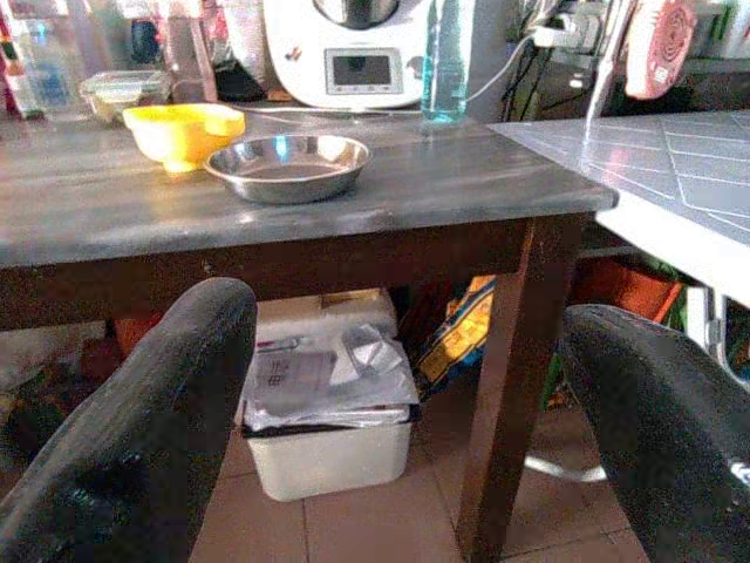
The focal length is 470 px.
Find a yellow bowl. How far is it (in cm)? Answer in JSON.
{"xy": [178, 135], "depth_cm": 48.8}
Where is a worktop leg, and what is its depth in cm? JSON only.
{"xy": [530, 296], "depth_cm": 53.7}
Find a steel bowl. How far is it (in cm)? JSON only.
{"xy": [283, 169], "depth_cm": 51.3}
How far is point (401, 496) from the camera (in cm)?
97.7
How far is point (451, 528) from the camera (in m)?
0.92
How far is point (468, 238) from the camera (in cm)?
48.1
